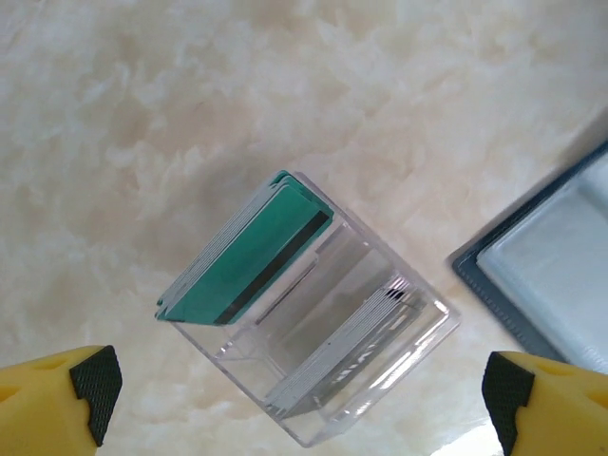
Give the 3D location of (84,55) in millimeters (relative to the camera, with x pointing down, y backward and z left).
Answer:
(-136, -286, 166)

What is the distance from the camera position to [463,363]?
0.22m

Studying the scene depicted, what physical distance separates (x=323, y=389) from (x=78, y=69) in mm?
293

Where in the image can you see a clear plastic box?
(380, 381)

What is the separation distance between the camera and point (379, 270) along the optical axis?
0.755ft

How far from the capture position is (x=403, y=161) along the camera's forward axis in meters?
0.23

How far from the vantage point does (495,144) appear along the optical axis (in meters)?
0.22

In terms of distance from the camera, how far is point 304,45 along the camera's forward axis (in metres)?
0.25

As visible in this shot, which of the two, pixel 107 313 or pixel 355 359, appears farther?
pixel 107 313

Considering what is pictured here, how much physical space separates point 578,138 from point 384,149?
106mm

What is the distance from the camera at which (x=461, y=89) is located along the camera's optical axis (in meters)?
0.22

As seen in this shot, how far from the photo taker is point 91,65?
11.20 inches

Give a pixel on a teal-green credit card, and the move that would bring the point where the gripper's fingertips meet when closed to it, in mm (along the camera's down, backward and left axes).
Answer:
(252,261), offset (-19, -92, 23)

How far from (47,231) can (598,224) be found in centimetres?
36.7

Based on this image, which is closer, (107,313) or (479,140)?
(479,140)

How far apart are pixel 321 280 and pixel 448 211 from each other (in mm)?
88

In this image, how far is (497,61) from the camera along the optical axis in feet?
0.71

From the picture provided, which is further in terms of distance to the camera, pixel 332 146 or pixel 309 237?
pixel 332 146

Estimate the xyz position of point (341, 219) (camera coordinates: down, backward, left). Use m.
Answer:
(-0.007, -0.237, -0.028)
